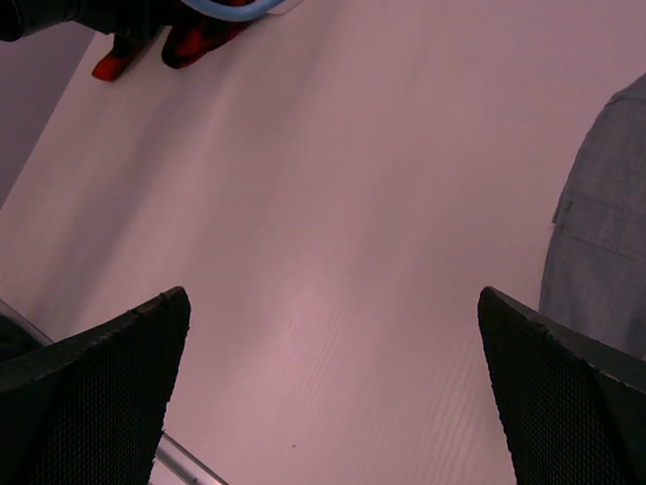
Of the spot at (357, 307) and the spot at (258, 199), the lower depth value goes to the spot at (357, 307).
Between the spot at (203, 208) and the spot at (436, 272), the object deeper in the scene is the spot at (203, 208).
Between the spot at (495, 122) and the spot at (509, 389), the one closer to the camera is the spot at (509, 389).
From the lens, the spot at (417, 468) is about 0.34 m away.
